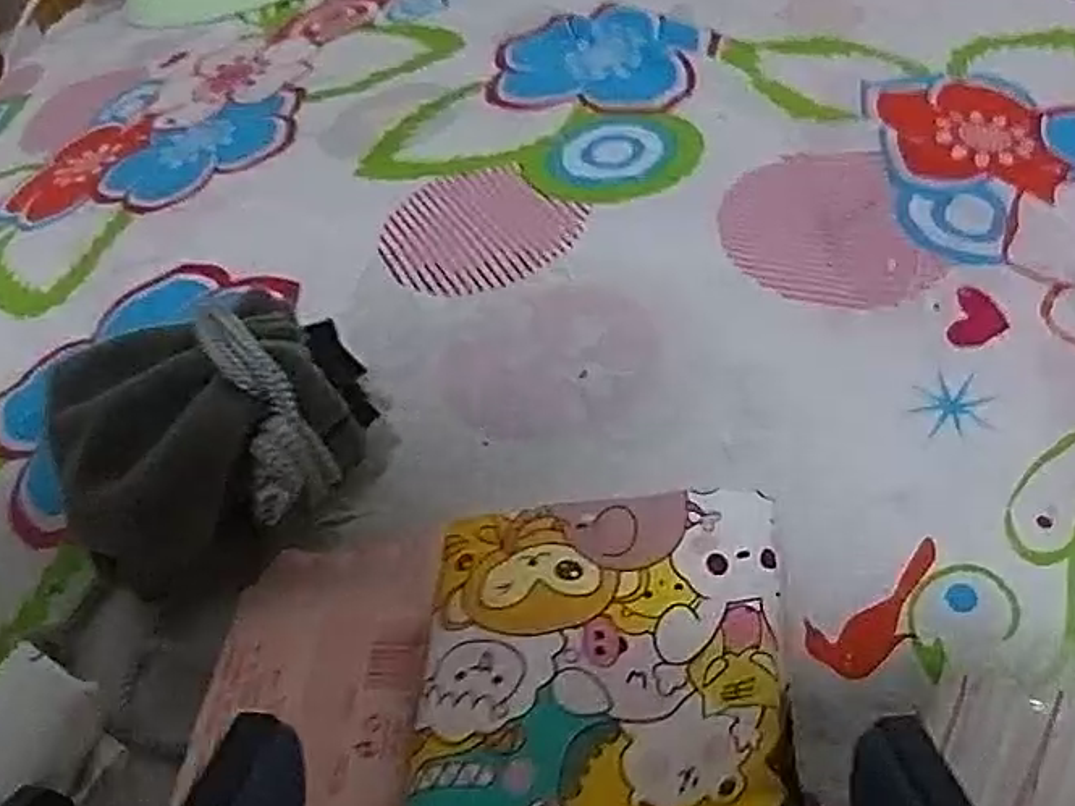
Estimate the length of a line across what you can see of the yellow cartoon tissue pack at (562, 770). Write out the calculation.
Actual size ≈ 4.9 cm
Opposite edges: (405, 780), (791, 756)
Size in pixels = √((791 - 405)² + (780 - 756)²) = 387 px
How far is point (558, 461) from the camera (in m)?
0.186
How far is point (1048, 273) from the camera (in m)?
0.203
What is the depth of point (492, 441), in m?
0.192
